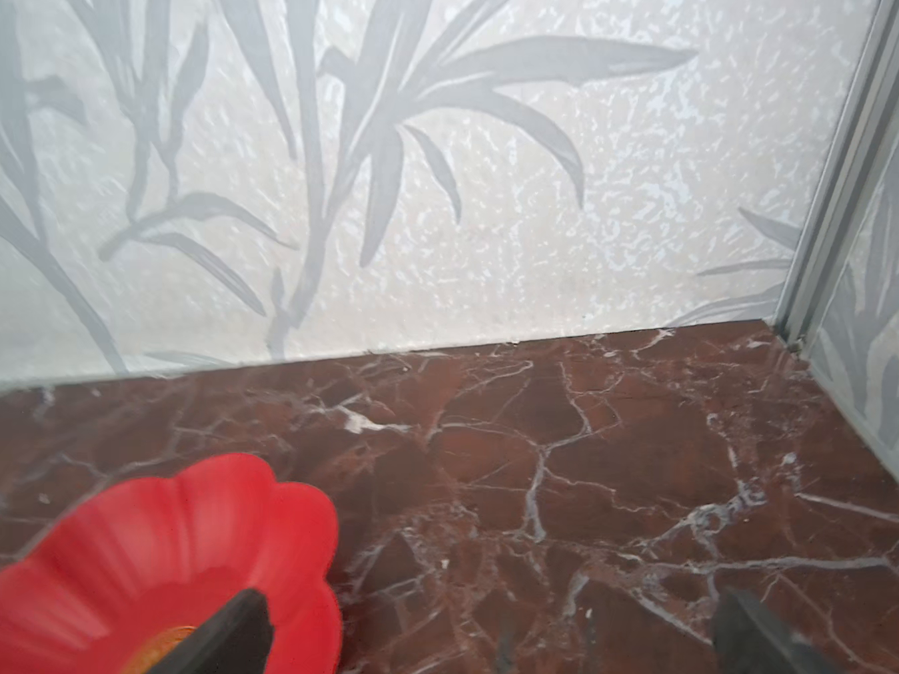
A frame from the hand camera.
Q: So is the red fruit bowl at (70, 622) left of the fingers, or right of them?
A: left
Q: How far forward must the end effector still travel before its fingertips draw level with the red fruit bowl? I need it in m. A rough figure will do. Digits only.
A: 0.14
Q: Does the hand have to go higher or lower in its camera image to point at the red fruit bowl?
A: down
